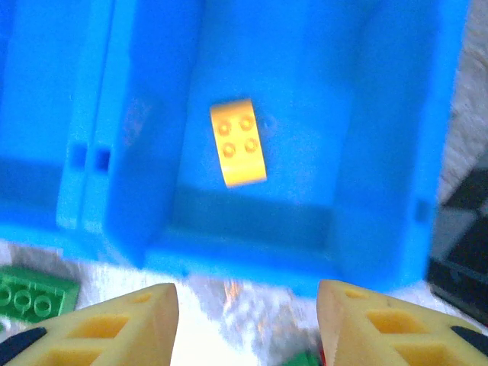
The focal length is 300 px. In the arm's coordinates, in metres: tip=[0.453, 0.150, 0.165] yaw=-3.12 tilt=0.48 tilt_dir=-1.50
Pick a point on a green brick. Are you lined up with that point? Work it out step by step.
Green brick: pixel (34, 296)
Going straight down, the gripper lands at: (252, 234)
Gap right in the picture ≈ -0.169 m
Gap up in the picture ≈ -0.043 m
Picture right, in the arm's axes = (cos(yaw), sin(yaw)) = (cos(-3.12), sin(-3.12)) = (-1.000, -0.022)
Picture up, in the arm's axes = (-sin(yaw), cos(yaw)) = (0.022, -1.000)
Move = gap right × picture right + gap up × picture up = -0.169 × (-1.000, -0.022) + (-0.043) × (0.022, -1.000) = (0.168, 0.047) m
New position = tip + move = (0.453, 0.150) + (0.168, 0.047) = (0.621, 0.197) m
Length of the move = √(0.168² + 0.047²) = 0.174 m
Lined up (within 0.02 m)? 0.174 ≥ 0.02, so no
